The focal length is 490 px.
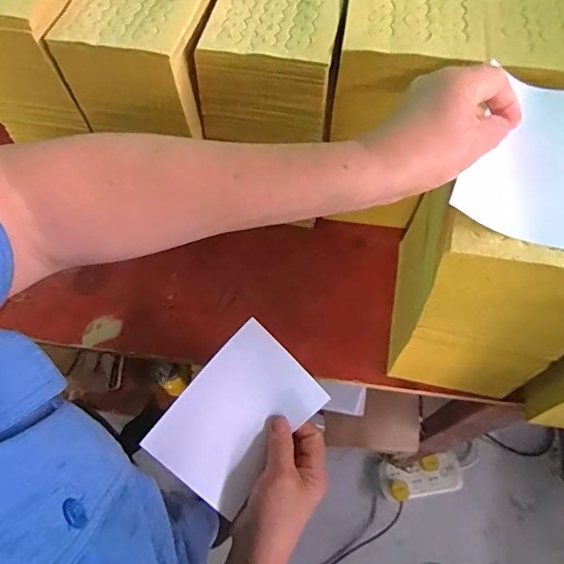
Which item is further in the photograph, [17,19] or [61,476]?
[17,19]

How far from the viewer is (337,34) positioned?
411mm

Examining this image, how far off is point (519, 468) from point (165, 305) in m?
1.22

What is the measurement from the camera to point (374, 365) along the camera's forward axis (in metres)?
0.51

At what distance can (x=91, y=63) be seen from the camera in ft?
1.40

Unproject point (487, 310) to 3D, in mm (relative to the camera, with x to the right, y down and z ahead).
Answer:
(155, 21, 369)

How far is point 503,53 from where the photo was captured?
1.312 feet

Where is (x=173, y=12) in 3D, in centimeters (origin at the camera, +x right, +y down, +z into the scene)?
(-9.5, -23.8, 42.0)

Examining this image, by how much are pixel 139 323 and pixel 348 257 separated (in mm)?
248

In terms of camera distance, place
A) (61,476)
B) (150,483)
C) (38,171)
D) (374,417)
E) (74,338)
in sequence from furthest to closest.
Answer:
(374,417)
(74,338)
(150,483)
(38,171)
(61,476)

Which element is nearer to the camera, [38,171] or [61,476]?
[61,476]

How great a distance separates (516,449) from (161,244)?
49.91 inches

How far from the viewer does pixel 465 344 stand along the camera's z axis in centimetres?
41.9

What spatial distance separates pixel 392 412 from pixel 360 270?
0.36 meters

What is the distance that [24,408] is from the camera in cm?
24.8

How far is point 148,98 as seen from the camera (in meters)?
0.45

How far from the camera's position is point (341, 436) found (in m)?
0.82

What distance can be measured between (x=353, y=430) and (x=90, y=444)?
23.52 inches

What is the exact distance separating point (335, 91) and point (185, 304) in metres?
0.28

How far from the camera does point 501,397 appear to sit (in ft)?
1.61

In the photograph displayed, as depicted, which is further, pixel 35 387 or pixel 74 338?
pixel 74 338

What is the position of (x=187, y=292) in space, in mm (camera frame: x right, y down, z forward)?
(-109, 12, 556)

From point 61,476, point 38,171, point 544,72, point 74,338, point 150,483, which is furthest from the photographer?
point 74,338
